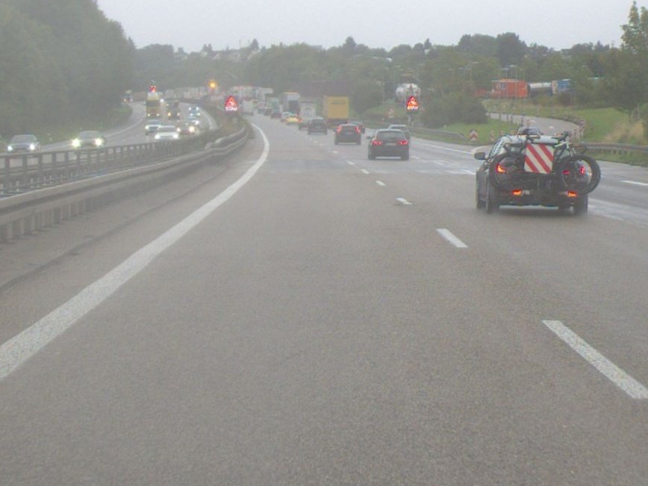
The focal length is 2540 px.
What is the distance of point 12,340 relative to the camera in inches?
756

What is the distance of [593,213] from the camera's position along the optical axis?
144ft

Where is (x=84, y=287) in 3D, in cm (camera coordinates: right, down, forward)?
(-242, 45, 2574)

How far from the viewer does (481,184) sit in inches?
1728

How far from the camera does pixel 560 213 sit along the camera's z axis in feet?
144

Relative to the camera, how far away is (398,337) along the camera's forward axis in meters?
19.6

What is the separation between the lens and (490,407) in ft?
48.1

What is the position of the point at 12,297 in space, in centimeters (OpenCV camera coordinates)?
(-283, 49, 2320)

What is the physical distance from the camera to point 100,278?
27.2m

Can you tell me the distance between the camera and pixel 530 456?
1244 cm

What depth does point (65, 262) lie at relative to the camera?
28.9 m

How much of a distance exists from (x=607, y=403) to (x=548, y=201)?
28650 mm

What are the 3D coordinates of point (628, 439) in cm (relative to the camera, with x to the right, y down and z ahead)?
(157, 100, 1311)
